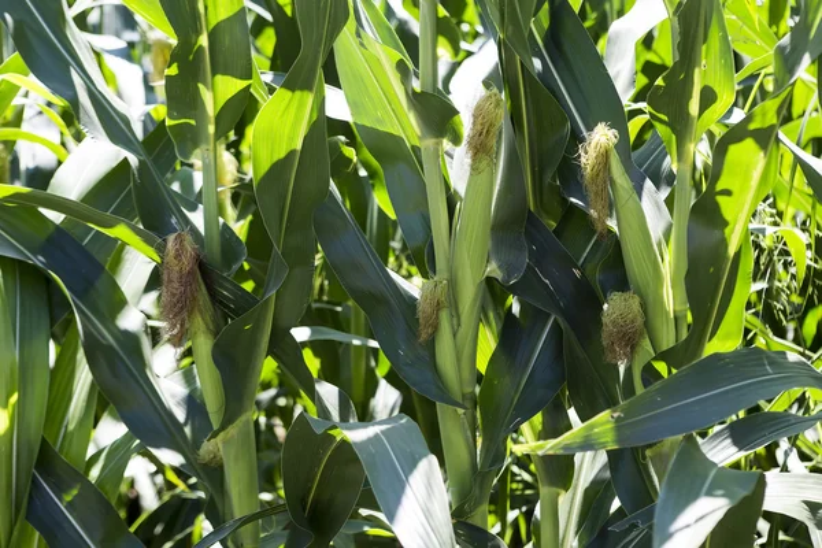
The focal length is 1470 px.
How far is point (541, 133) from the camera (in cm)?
154.3
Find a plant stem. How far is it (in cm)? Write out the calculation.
Location: (681, 237)
Edge pixels: (678, 340), (688, 143)
Span in the image = √((688 − 678)² + (340 − 143)²) = 197 px
Real span ≈ 20.1 cm
Depth = focal length × real span / span in the image = 1470 × 20.1 / 197 = 150.0 cm
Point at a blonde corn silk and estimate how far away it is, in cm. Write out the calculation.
Location: (598, 173)
Edge pixels: (598, 233), (600, 122)
Span in the image = √((600 − 598)² + (233 − 122)²) = 111 px
Real span ≈ 11.1 cm
Depth = focal length × real span / span in the image = 1470 × 11.1 / 111 = 147.0 cm
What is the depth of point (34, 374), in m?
1.61
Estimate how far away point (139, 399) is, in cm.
157.0
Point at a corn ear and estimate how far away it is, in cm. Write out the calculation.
Location: (476, 232)
Edge pixels: (462, 391), (492, 89)
Span in the image = √((492 − 462)² + (391 − 89)²) = 303 px
Real span ≈ 30.8 cm
Depth = focal length × real span / span in the image = 1470 × 30.8 / 303 = 149.4 cm
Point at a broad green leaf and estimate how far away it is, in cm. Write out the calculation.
Location: (578, 344)
Edge pixels: (529, 215), (641, 506)
Span in the image = √((641 − 529)² + (506 − 215)²) = 312 px
Real span ≈ 32.5 cm
Depth = focal length × real span / span in the image = 1470 × 32.5 / 312 = 153.1 cm
